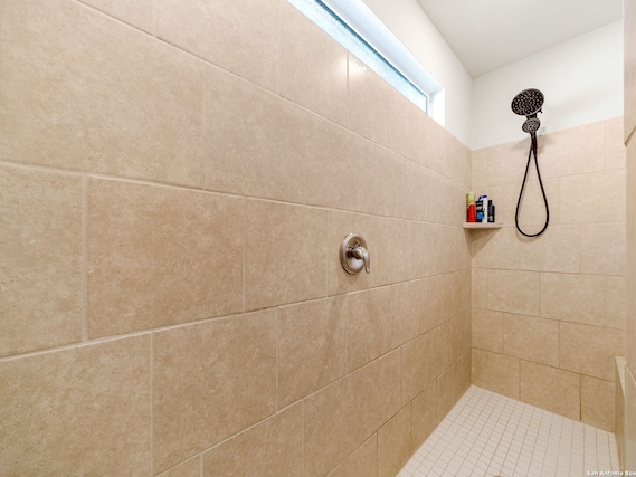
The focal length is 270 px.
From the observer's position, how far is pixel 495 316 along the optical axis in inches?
72.4

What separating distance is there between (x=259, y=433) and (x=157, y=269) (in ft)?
1.71

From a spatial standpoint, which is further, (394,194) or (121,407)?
(394,194)

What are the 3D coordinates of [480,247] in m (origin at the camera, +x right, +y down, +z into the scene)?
(1.17, 0.06, 1.92)

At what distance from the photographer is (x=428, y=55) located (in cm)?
149

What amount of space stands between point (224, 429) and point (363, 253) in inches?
24.4

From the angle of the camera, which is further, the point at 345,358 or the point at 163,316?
the point at 345,358

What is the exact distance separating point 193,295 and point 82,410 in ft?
0.86

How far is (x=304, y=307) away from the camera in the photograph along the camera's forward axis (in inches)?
33.4

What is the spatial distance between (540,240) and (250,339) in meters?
1.87

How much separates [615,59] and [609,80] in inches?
4.3

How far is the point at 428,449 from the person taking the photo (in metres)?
1.38

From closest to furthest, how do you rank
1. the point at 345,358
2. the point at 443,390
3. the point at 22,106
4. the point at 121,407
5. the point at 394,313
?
1. the point at 22,106
2. the point at 121,407
3. the point at 345,358
4. the point at 394,313
5. the point at 443,390

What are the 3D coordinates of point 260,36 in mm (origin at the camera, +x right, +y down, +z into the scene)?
(-154, -555, 748)

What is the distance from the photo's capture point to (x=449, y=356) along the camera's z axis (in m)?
1.65

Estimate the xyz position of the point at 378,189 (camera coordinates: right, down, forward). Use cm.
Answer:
(26, -21, 114)

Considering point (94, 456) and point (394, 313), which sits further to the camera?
point (394, 313)

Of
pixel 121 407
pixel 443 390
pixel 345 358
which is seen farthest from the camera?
pixel 443 390

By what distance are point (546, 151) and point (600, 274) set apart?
30.9 inches

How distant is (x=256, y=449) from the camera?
73 centimetres

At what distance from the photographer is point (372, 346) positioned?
110 centimetres

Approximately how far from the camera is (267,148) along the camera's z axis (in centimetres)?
76

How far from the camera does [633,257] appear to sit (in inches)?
13.6
